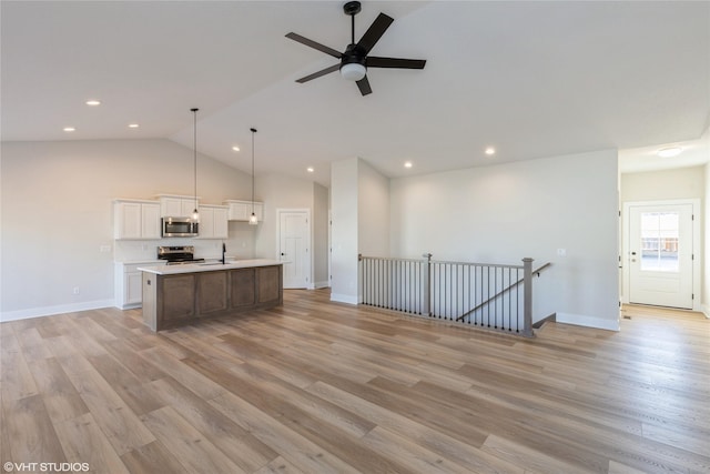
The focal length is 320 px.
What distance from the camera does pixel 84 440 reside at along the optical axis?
229 cm

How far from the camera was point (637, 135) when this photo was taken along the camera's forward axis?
457 cm

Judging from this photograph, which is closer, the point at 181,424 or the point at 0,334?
the point at 181,424

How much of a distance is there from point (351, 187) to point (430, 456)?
525 cm

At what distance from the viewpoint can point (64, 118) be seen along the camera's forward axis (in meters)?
4.76

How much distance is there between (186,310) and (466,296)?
5234 mm

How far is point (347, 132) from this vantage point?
222 inches

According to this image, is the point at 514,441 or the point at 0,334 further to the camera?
the point at 0,334

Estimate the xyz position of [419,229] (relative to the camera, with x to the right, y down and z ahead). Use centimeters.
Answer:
(145, -17, 723)

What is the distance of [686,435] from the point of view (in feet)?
7.74

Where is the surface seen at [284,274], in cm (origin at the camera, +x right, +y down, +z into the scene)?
(-187, 100, 859)

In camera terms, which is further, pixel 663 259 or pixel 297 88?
pixel 663 259

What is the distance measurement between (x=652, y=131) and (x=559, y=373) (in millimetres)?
3614

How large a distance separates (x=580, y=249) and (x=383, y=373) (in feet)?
13.5

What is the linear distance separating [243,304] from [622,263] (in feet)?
25.6

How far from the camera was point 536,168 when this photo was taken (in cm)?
577

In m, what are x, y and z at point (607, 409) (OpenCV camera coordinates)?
(2.10, 1.43, 2.69)

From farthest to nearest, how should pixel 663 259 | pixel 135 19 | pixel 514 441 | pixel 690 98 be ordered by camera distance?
pixel 663 259
pixel 690 98
pixel 135 19
pixel 514 441

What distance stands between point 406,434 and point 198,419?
1622 mm

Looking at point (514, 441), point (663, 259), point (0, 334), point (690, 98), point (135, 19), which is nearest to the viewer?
point (514, 441)

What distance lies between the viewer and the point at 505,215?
6141mm

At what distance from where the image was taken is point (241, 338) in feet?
14.8

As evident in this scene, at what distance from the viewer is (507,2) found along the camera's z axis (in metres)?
2.78
